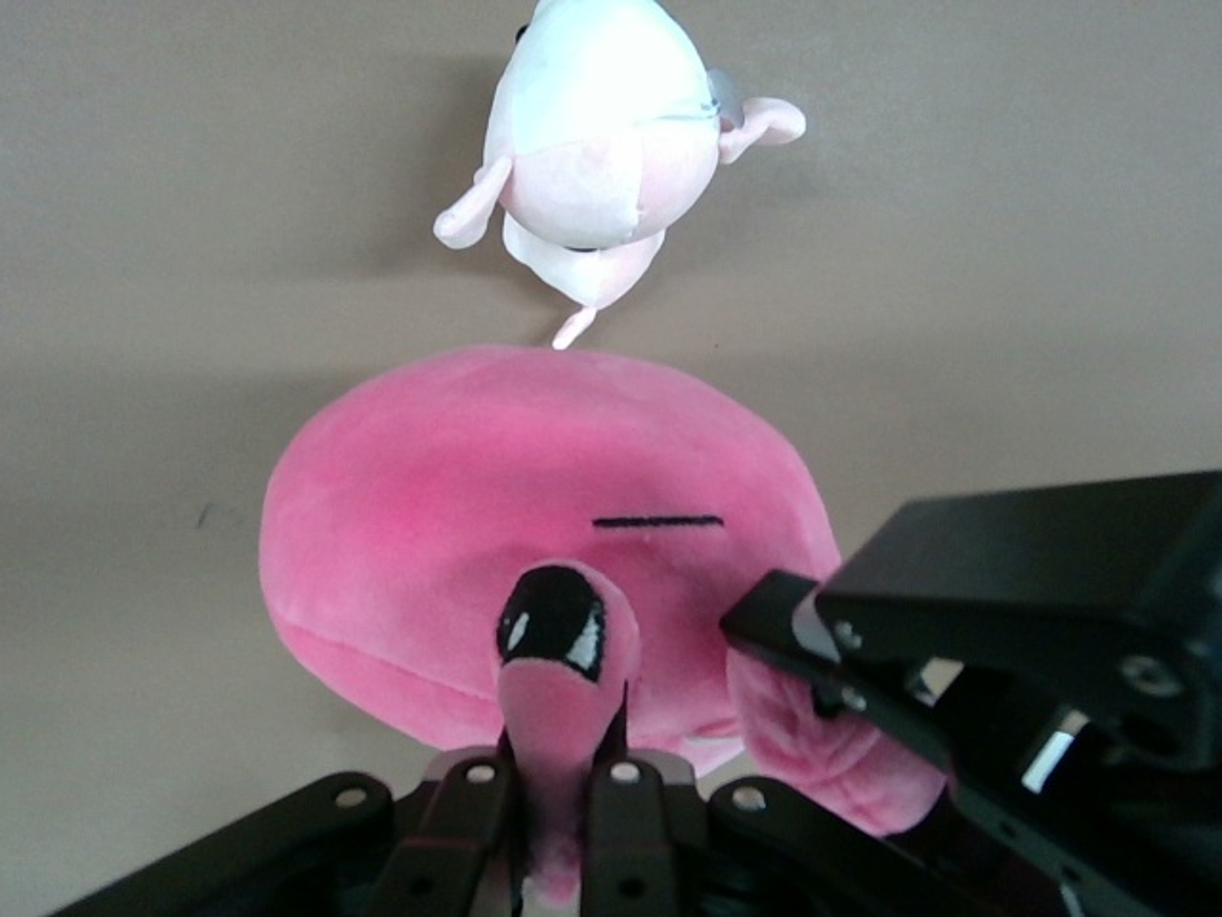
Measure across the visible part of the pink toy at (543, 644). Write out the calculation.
Actual size ≈ 13.6 cm
Opposite edges: (379, 716), (825, 522)
Apparent size = √((825 − 379)² + (716 − 522)²) = 486 px
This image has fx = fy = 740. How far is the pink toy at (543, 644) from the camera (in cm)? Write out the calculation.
Depth = focal length × actual size ÷ apparent size = 740 × 13.6 ÷ 486 = 20.7 cm
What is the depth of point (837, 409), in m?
0.52
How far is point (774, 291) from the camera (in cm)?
48.3
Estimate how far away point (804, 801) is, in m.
0.11
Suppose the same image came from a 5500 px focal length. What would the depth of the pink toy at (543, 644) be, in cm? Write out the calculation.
Depth = focal length × actual size ÷ apparent size = 5500 × 13.6 ÷ 486 = 153.9 cm
